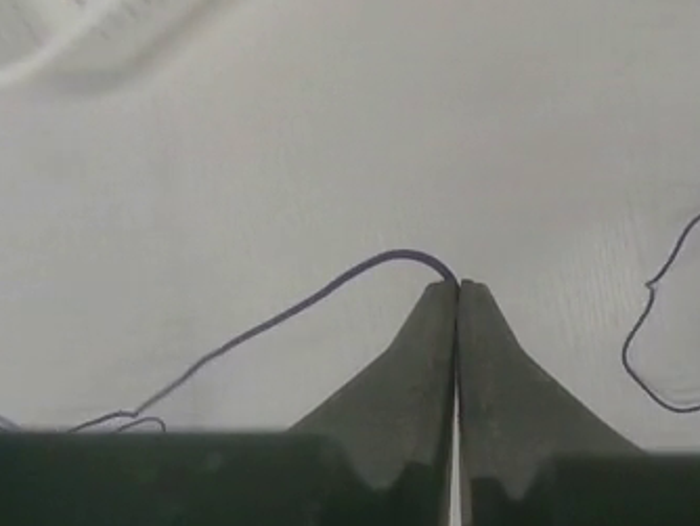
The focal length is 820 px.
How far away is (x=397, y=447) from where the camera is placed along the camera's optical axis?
7.6 cm

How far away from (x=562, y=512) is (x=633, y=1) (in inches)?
15.78

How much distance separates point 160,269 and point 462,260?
191 mm

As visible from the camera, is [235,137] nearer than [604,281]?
No

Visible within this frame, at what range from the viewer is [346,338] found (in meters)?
0.456

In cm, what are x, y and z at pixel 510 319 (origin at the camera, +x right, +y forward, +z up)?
(8.2, 41.3, -2.8)

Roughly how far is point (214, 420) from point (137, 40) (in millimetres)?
221

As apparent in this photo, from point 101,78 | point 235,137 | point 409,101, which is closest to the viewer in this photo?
point 409,101

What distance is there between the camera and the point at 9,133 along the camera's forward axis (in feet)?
1.843

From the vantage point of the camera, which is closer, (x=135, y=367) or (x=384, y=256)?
(x=384, y=256)

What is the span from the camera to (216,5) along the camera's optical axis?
19.17 inches

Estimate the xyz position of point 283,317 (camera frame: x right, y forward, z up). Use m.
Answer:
(-0.035, 0.474, -0.030)

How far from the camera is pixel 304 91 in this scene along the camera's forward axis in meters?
0.466

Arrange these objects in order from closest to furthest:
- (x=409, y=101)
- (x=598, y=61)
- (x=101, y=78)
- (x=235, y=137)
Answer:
(x=598, y=61), (x=409, y=101), (x=235, y=137), (x=101, y=78)

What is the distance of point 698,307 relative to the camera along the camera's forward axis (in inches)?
14.67

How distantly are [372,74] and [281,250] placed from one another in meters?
0.111

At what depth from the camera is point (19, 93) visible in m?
0.558

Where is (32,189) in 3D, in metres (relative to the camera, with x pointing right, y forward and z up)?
(-0.201, 0.553, 0.048)

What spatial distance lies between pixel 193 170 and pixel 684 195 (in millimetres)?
281

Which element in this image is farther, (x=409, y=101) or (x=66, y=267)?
(x=66, y=267)

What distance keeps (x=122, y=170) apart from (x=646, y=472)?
51.6 cm

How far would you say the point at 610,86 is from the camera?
38.9 cm

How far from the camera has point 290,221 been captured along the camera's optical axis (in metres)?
0.471
